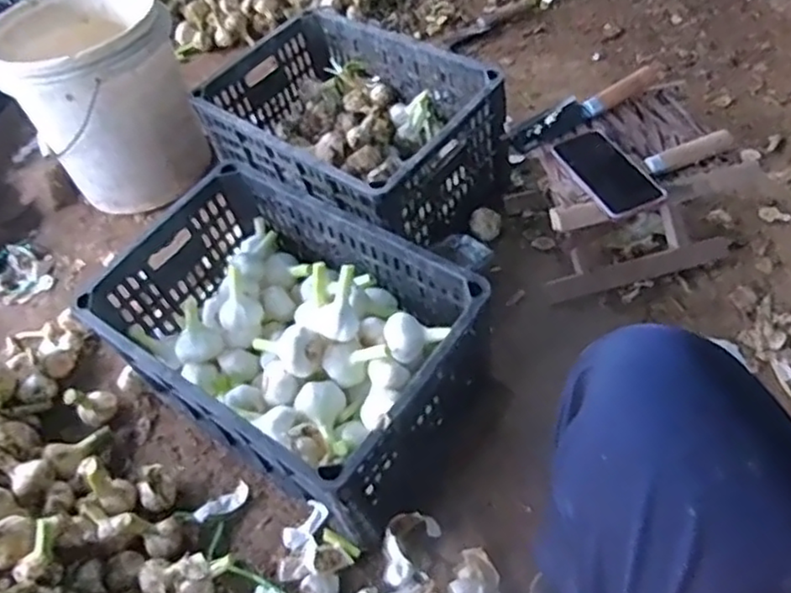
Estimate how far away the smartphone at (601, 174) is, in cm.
88.6
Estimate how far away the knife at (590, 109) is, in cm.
95.9
